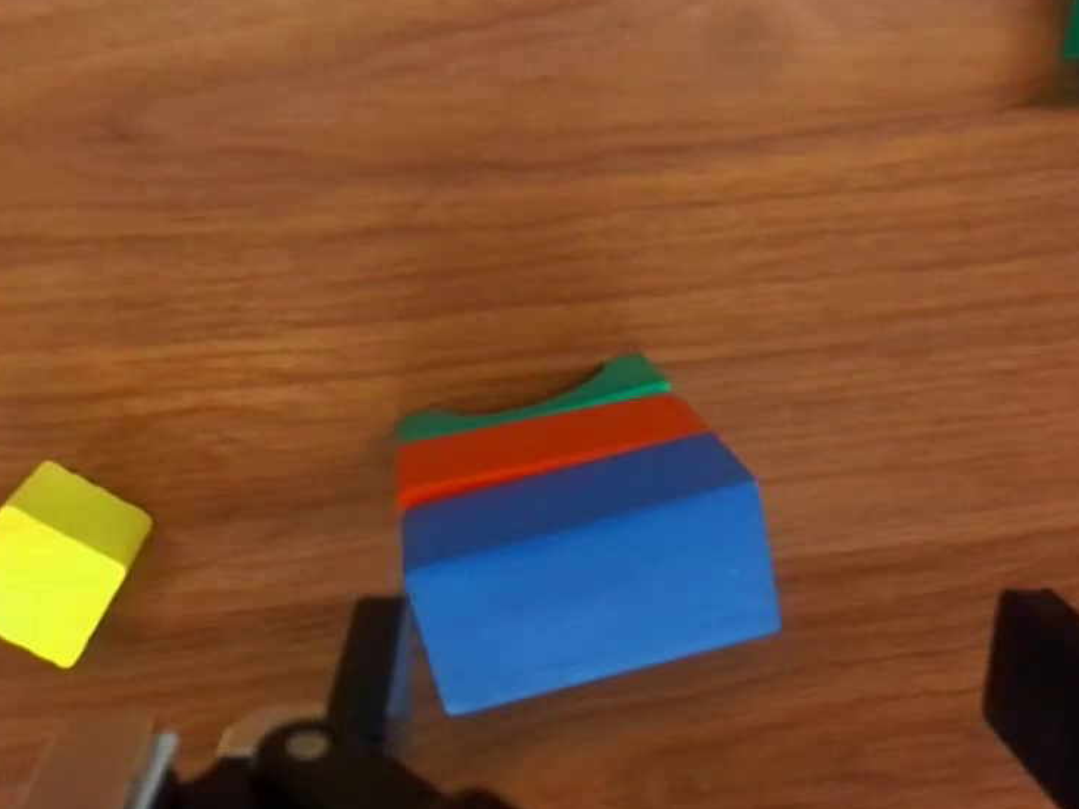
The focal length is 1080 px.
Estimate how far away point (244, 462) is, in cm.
26.6
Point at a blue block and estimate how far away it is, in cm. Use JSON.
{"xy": [591, 567], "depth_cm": 19.2}
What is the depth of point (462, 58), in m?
0.239
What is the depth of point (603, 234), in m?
0.255
